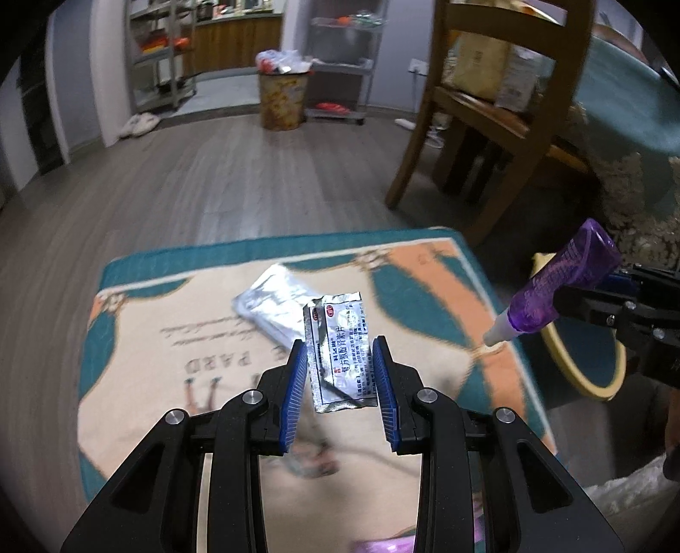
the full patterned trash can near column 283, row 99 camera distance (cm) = 95.5
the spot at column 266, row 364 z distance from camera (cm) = 22.4
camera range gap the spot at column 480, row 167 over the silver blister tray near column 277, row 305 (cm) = 54.4
